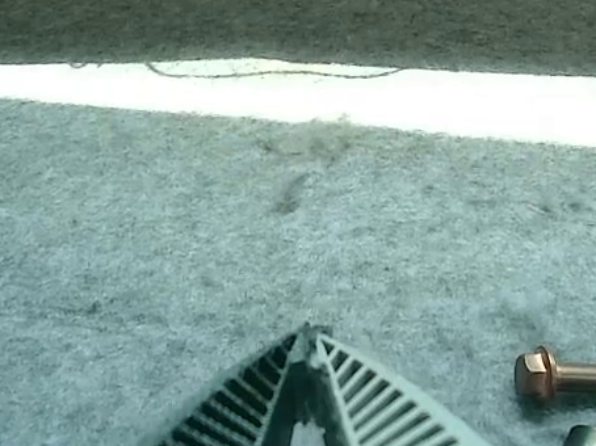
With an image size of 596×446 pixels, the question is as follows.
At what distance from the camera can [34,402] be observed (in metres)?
0.22

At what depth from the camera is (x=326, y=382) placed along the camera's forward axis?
112 millimetres

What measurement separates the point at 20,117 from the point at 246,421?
0.30 meters

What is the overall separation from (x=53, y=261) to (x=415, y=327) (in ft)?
0.52

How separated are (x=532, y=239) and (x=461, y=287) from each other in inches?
1.69

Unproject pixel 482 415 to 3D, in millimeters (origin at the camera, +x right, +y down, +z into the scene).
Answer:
(64, 67, 199)

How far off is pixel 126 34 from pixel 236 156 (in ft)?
0.50

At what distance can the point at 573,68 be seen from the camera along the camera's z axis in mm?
339

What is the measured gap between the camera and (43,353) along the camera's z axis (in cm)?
23.5

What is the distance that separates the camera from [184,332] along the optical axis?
0.772 feet

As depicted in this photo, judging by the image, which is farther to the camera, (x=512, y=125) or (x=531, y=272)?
(x=512, y=125)

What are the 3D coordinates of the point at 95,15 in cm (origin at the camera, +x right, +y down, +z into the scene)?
(-13.8, -14.2, 42.5)

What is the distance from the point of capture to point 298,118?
326 millimetres

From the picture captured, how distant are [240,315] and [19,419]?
3.36 inches

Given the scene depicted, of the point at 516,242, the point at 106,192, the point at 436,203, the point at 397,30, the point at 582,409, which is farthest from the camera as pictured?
the point at 397,30

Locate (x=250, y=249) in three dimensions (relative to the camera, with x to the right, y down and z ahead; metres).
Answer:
(-0.021, 0.012, 0.262)

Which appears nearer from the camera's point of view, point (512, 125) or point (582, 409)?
point (582, 409)

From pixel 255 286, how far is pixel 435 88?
0.547ft

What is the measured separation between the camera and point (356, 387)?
0.11m

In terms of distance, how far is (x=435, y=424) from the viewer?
0.09 m

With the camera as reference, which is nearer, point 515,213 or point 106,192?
point 515,213

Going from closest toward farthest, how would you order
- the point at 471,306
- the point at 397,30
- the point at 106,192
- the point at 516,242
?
1. the point at 471,306
2. the point at 516,242
3. the point at 106,192
4. the point at 397,30

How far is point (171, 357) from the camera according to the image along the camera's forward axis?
22.8 centimetres
